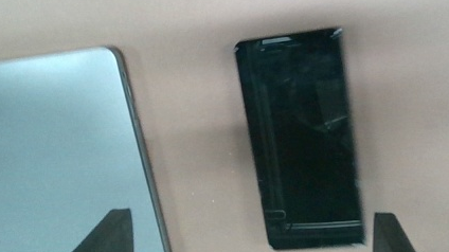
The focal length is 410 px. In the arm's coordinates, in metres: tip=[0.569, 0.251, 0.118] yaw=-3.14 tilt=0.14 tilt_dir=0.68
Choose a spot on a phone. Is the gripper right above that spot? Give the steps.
Phone: pixel (302, 136)
Where the gripper would land: (285, 125)
Error right in the picture ≈ 0.012 m
Error up in the picture ≈ -0.007 m
Picture right, in the arm's axes = (cos(yaw), sin(yaw)) = (cos(-3.14), sin(-3.14)) = (-1.000, -0.002)
Picture up, in the arm's axes = (-sin(yaw), cos(yaw)) = (0.002, -1.000)
Move = error right × picture right + error up × picture up = 0.012 × (-1.000, -0.002) + (-0.007) × (0.002, -1.000) = (-0.012, 0.007) m
New position = tip + move = (0.569, 0.251) + (-0.012, 0.007) = (0.557, 0.258) m
Length of the move = √((-0.012)² + 0.007²) = 0.014 m
Lined up (within 0.02 m)? 0.014 < 0.02, so yes
